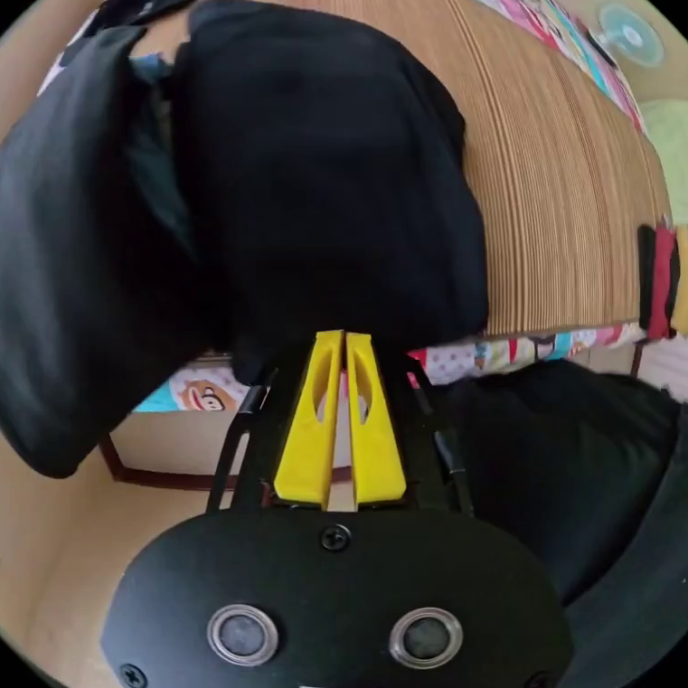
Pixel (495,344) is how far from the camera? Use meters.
0.456 m
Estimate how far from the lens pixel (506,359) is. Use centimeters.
47.0 cm
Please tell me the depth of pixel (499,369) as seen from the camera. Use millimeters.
482 mm
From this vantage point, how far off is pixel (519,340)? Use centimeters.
46.3 cm
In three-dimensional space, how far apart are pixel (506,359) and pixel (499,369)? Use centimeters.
2.7 cm
